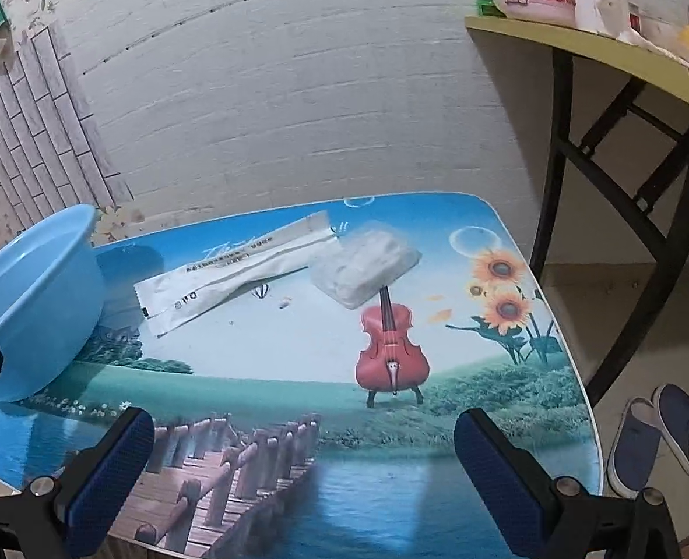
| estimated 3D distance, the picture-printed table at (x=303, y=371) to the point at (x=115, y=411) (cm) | 14.9 |
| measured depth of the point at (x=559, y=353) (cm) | 20.5 |
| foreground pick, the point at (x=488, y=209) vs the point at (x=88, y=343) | point at (x=88, y=343) |
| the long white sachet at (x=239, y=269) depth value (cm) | 29.3 |
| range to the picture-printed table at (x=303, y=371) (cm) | 22.6 |
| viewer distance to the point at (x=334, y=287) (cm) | 27.0 |
